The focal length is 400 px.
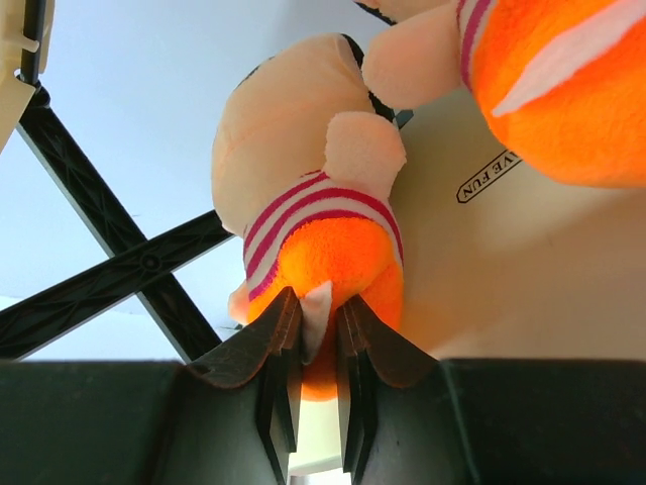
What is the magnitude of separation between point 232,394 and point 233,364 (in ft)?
0.117

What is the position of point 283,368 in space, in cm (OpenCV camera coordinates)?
(-0.7, 2.5, 7.7)

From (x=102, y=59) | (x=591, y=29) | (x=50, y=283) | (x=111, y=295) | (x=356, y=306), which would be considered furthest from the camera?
(x=50, y=283)

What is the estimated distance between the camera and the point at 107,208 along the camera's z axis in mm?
275

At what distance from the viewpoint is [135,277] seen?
0.254 m

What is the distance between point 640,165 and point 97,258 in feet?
2.490

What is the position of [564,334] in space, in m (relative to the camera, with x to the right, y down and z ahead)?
(0.073, 0.028, 0.117)

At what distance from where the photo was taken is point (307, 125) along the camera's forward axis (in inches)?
6.37

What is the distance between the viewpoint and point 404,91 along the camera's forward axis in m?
0.112

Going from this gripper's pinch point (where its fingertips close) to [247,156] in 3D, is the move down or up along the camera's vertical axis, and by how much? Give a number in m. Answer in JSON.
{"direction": "up", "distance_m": 0.055}

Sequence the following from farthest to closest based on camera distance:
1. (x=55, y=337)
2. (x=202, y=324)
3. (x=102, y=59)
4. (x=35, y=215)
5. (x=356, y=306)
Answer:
(x=35, y=215)
(x=102, y=59)
(x=202, y=324)
(x=55, y=337)
(x=356, y=306)

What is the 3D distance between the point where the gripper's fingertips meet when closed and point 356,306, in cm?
3.5

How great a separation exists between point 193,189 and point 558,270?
0.493m

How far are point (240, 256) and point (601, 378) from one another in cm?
68.8

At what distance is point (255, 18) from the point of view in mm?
359

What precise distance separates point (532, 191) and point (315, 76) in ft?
0.319

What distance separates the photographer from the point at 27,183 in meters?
0.514

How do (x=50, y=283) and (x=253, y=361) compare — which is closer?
(x=253, y=361)

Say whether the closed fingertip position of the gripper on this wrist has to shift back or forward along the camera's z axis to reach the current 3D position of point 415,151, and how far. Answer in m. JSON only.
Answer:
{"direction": "forward", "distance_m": 0.057}

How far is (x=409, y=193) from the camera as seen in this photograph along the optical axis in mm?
201

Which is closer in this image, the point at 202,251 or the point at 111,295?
the point at 111,295

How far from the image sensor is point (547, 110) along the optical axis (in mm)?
75

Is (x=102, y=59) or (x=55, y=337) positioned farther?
(x=102, y=59)

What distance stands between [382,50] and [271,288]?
3.27 inches

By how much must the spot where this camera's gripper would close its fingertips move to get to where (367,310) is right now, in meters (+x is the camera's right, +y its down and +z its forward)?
(0.016, 0.001, -0.036)

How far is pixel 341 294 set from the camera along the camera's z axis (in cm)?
12.2

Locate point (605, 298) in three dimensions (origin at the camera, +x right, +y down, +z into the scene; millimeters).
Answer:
(80, 16, 111)
